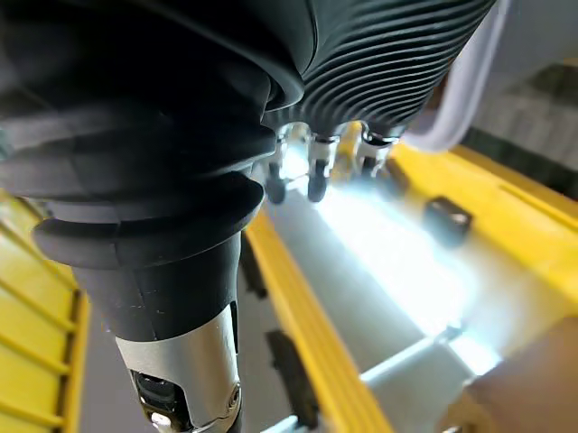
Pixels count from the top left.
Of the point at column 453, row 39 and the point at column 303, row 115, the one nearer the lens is the point at column 453, row 39.
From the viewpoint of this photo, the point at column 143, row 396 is 9.2 cm away.
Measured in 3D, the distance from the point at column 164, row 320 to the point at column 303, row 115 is 8.9 cm.
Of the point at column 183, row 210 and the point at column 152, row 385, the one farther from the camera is the point at column 152, row 385.
